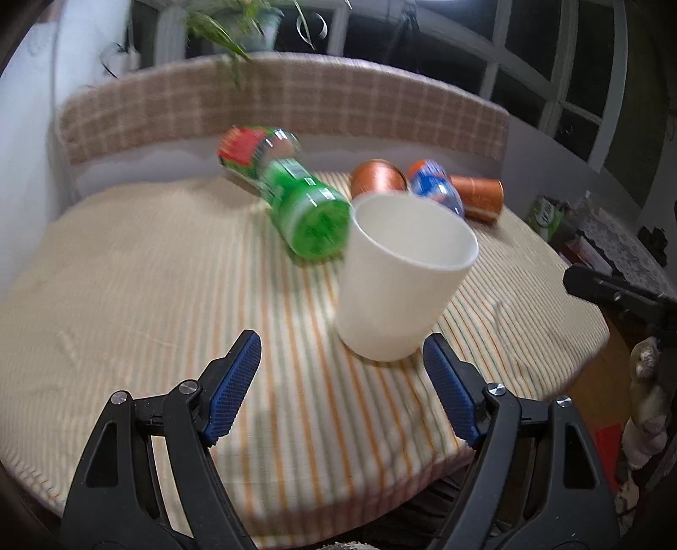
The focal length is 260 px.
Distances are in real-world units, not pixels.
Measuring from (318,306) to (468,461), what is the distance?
0.574 ft

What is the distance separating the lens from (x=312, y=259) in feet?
0.809

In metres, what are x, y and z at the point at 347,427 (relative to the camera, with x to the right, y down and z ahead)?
(0.005, 0.096, 0.136)

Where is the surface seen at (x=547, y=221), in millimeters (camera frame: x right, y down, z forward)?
(654, -146, 617)

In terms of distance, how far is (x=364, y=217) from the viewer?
0.151 m

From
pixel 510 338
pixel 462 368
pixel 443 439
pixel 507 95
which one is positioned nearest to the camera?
pixel 462 368

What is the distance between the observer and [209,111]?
0.316m

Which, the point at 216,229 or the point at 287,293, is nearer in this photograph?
the point at 287,293

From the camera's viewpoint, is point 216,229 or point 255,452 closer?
point 255,452

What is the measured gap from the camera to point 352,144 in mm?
427

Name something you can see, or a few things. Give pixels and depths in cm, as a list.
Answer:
- white paper cup (402, 279): 11.8 cm
- green bottle (305, 215): 20.7 cm
- striped tablecloth (148, 296): 18.0 cm
- red-and-green can (250, 152): 28.4 cm

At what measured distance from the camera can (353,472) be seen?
11.4 centimetres

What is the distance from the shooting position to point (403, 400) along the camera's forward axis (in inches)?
6.09

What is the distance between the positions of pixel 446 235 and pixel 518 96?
1.819m

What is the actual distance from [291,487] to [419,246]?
0.570 feet

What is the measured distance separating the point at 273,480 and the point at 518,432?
125 mm

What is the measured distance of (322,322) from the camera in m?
0.195

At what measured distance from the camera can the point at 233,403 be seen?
77 mm
